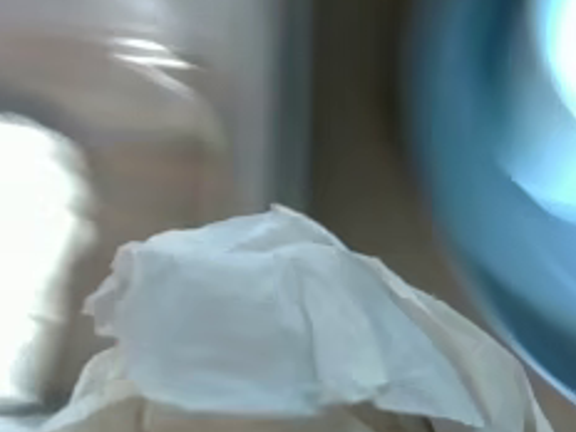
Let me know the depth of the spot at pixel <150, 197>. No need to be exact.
266 mm or so.
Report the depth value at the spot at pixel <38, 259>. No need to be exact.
Roughly 239 mm.
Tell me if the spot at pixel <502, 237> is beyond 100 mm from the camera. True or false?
true
